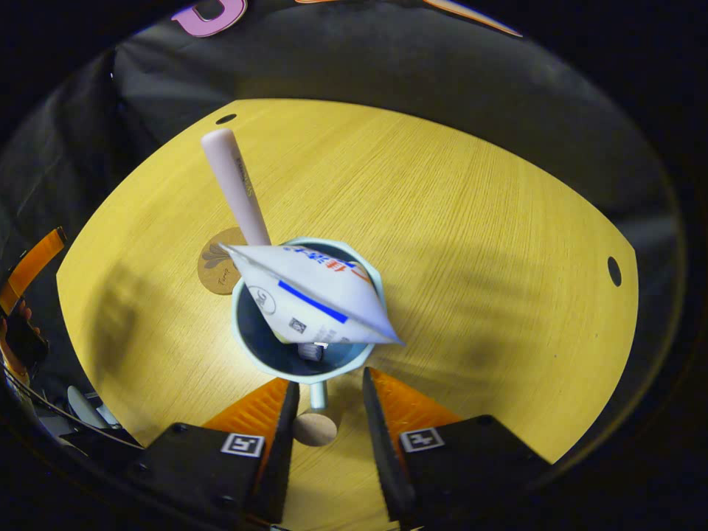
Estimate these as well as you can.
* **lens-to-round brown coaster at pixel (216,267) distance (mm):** 207
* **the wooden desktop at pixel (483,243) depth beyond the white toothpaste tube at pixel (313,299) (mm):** 129
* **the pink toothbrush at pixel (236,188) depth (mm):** 81
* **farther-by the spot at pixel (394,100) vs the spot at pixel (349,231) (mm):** 96
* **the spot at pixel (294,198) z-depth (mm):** 242
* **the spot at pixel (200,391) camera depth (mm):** 154
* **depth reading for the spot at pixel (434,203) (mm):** 228
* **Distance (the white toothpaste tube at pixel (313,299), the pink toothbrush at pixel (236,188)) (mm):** 57
